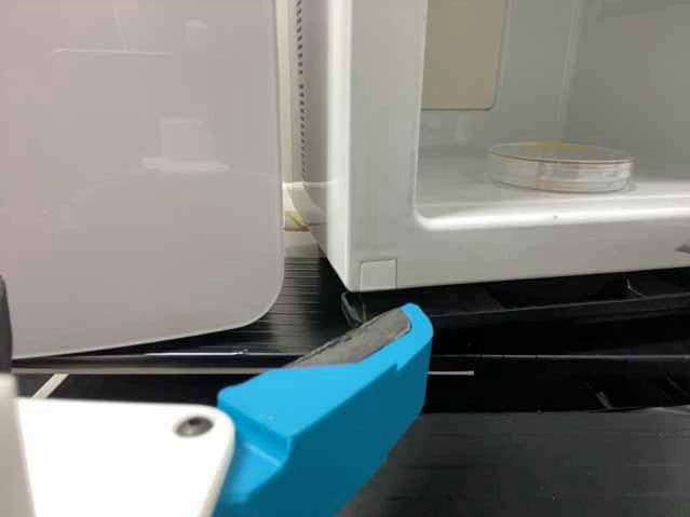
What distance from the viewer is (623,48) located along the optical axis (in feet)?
1.230

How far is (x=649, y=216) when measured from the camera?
0.757 ft

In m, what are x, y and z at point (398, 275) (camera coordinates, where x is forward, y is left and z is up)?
(0.219, -0.024, -0.008)

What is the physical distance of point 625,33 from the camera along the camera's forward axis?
0.371m

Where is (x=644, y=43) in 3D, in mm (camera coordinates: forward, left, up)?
(358, -220, 158)

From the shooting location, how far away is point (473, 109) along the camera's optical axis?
42.5 centimetres

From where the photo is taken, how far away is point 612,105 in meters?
0.391

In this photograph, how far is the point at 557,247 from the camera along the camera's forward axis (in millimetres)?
229

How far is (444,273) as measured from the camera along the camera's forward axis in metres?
0.223

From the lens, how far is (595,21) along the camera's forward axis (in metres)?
0.396

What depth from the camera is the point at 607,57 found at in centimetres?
39.0
